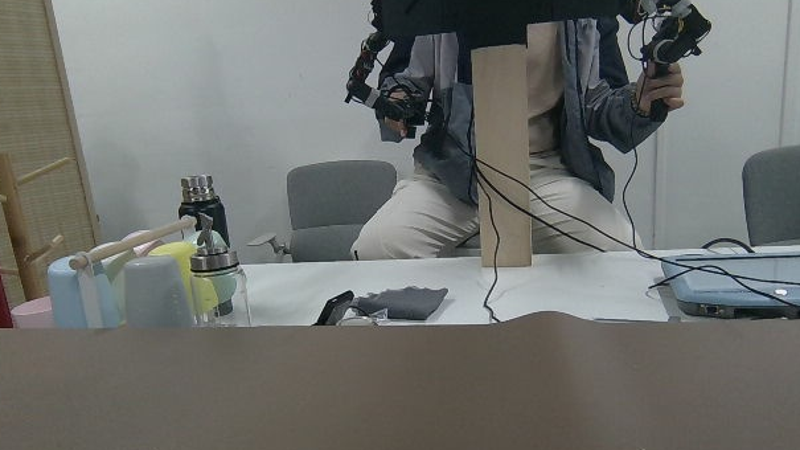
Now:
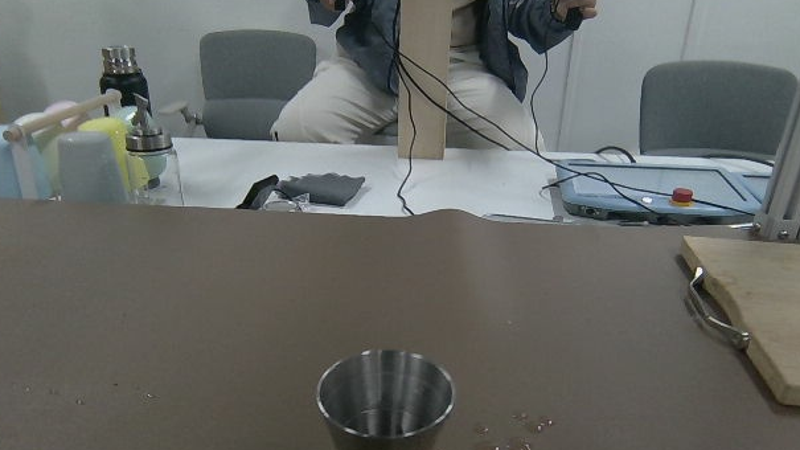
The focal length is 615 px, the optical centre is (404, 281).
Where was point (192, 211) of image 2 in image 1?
[255, 330]
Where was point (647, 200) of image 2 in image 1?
[781, 292]
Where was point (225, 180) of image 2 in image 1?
[302, 301]
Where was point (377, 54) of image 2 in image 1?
[455, 166]
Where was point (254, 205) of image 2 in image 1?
[328, 323]
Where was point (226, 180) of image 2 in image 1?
[303, 301]
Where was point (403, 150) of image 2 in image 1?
[487, 258]
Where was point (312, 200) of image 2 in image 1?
[392, 316]
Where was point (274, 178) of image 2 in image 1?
[349, 293]
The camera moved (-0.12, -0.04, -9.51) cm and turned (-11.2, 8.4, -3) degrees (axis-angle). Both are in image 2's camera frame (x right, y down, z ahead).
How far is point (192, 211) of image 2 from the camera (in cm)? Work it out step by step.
Same point in image 1: (255, 330)
Lens distortion: small
Without the rotation = (255, 330) rotated by (11.2, -8.4, 3) degrees = (155, 198)
Parallax in x = 155 - 192 = -37 px
Pixels from centre = 155 - 404 = -249 px
Depth = (focal length * move right - pixels from centre * move ahead) / parallax = (615 * (-0.12) - (-249) * (-9.51)) / (-37) = (-73.8 - 2367.99) / (-37) = -2441.79 / (-37) = 66.0 cm
